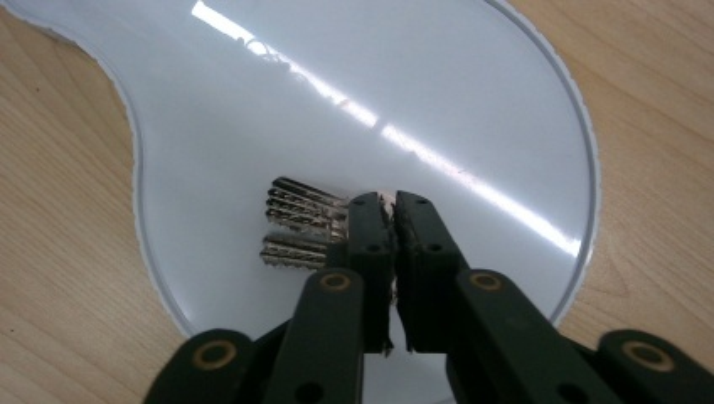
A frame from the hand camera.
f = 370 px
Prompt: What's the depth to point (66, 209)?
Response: approximately 15.1 cm

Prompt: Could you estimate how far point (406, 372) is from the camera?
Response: approximately 13.6 cm

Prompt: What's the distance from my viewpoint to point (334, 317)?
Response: approximately 6.1 cm

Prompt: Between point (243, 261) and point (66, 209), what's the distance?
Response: approximately 8.1 cm

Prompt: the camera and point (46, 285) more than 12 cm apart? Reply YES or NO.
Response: YES

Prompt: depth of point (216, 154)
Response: approximately 13.8 cm

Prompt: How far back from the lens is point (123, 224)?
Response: approximately 15.0 cm

